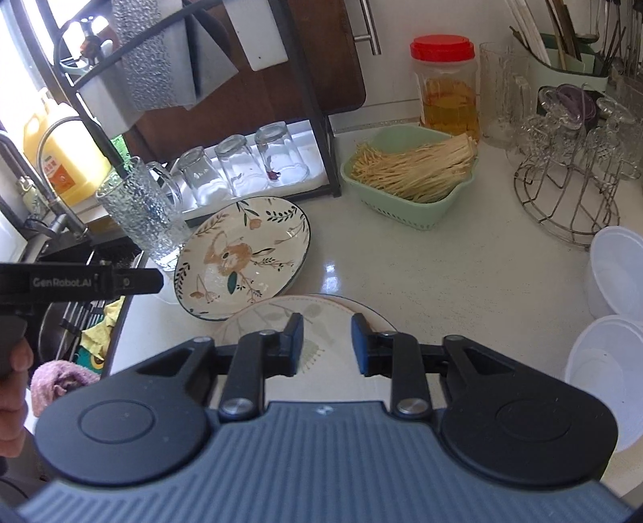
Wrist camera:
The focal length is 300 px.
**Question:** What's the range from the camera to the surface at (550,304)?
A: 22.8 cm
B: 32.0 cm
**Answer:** A

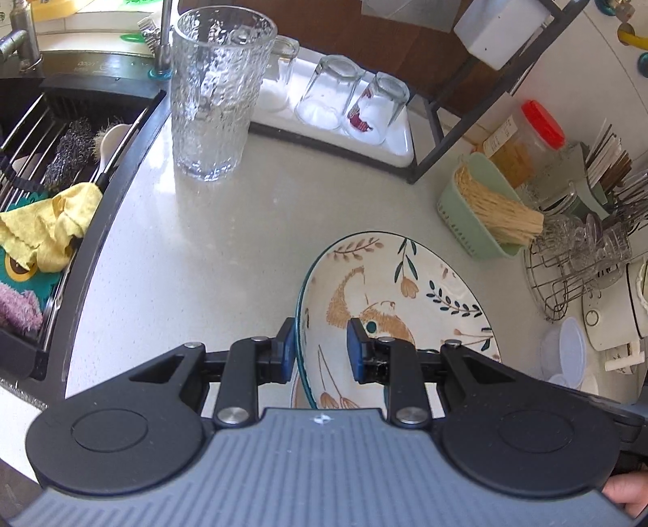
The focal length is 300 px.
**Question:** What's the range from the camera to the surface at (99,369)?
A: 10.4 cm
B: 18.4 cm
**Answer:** B

